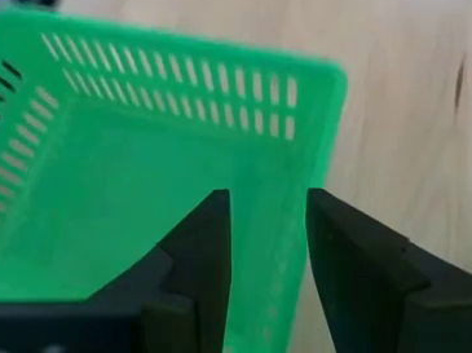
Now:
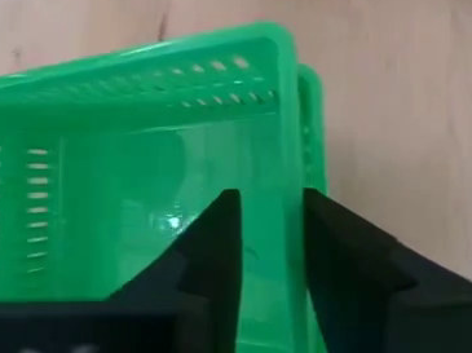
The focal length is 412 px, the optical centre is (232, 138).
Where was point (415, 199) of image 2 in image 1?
out of view
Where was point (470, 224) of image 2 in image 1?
out of view
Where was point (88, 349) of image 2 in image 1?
on the gripper
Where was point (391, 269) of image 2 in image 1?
on the gripper
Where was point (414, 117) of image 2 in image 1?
out of view
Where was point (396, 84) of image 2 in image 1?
out of view
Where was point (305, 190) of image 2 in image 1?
on the gripper
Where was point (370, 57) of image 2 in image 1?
out of view
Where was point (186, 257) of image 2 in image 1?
on the gripper
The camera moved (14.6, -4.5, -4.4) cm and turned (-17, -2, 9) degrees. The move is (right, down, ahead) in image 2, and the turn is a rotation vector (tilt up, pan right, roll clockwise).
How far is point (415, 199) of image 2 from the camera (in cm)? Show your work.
Same point in image 1: out of view, so can't triangulate
Depth ≈ 17.9 cm
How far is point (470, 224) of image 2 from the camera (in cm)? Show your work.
Same point in image 1: out of view, so can't triangulate
Depth ≈ 17.3 cm
